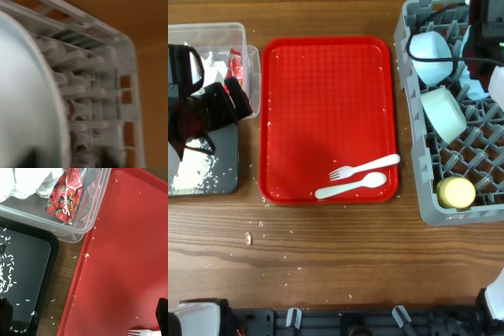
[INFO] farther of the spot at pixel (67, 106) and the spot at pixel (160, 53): the spot at pixel (160, 53)
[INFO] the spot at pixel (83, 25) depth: 311 millimeters
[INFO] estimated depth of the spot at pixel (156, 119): 530 millimeters
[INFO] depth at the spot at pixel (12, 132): 133 millimeters
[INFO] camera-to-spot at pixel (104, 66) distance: 413 millimeters
